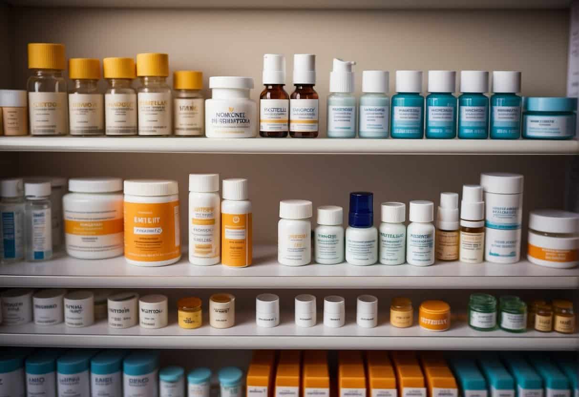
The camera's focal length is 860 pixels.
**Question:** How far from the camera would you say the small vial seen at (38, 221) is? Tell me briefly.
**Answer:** Roughly 43.2 inches from the viewpoint.

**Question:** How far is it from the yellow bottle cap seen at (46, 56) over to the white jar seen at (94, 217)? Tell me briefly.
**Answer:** Roughly 8.3 inches.

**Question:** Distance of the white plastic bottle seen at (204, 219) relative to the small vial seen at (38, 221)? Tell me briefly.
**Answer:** approx 8.5 inches

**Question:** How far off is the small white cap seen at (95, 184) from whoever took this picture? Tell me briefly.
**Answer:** 43.3 inches from the camera.

